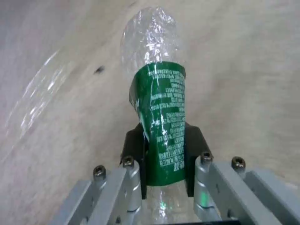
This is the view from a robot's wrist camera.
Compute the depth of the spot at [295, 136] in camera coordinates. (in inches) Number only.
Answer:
7.0
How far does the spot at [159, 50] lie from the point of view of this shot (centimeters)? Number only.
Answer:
11.2
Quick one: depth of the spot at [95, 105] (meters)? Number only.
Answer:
0.208
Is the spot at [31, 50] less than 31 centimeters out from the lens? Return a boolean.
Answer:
True
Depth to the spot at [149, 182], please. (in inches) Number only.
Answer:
4.1
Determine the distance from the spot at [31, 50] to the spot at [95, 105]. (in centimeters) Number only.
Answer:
12.9
